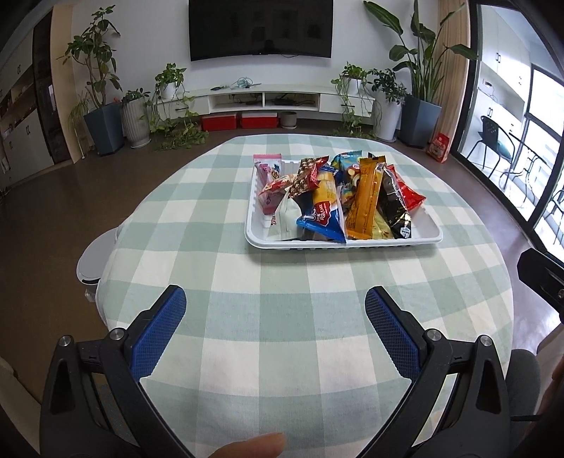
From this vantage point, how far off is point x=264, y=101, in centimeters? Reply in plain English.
The camera sees point x=264, y=101 at a depth of 192.8 centimeters.

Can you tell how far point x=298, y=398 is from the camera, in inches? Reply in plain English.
The range from the camera to point x=298, y=398 is 5.8 inches.

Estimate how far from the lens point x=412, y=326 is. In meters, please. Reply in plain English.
Relative to the camera, point x=412, y=326 sits at a depth of 0.067 meters.

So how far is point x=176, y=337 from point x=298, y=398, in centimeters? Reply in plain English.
The distance from point x=176, y=337 to point x=298, y=398 is 13.5 centimeters.

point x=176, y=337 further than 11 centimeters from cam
Yep

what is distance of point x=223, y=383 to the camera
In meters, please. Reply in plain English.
The distance between the lens and point x=223, y=383 is 0.157 meters.

